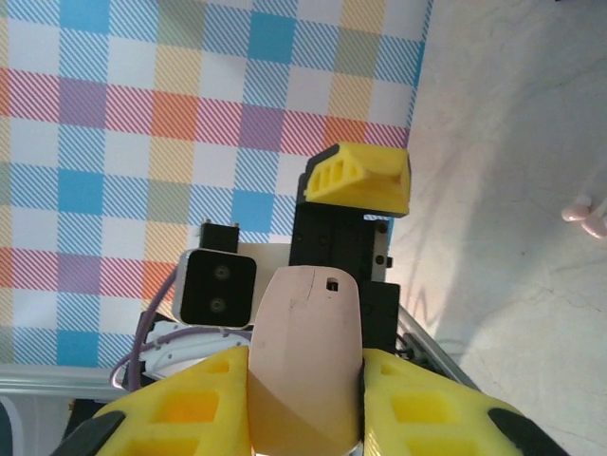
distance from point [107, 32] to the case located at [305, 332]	820 mm
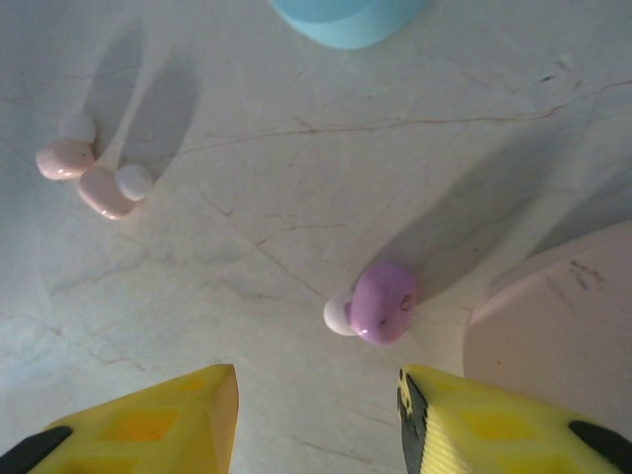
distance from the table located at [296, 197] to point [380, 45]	47 mm
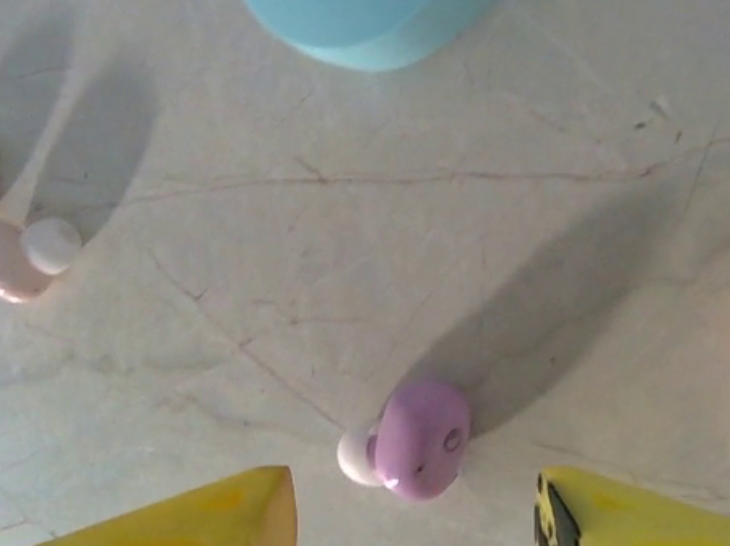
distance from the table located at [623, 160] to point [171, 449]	113 mm
